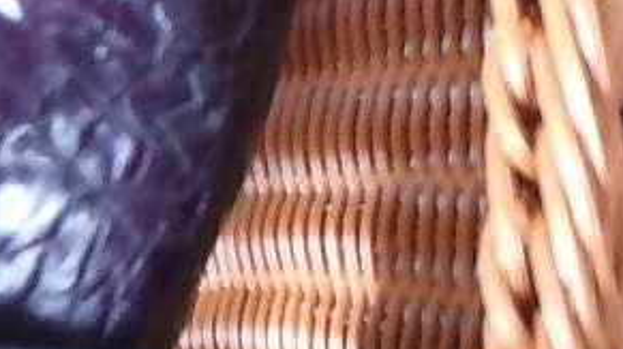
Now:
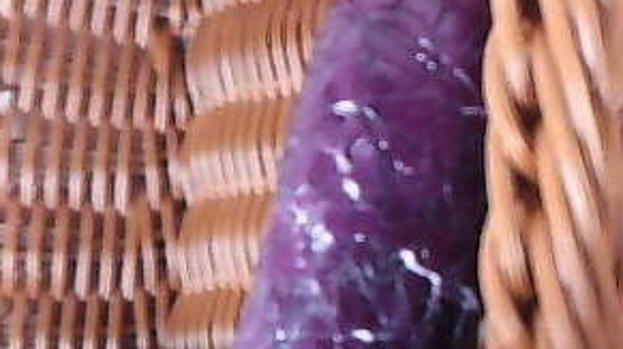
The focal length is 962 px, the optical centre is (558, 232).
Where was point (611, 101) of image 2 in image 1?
moved
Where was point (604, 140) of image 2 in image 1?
moved
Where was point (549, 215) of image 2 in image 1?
moved
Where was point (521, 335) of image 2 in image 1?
moved
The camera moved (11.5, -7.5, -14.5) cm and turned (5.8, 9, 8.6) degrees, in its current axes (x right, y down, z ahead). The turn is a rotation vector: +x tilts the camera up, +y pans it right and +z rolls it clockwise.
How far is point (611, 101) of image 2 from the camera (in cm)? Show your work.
In image 1: it moved, so can't triangulate
Depth by eye ≈ 11.1 cm
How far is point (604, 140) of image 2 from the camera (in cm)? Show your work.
In image 1: it moved, so can't triangulate
Depth by eye ≈ 11.0 cm
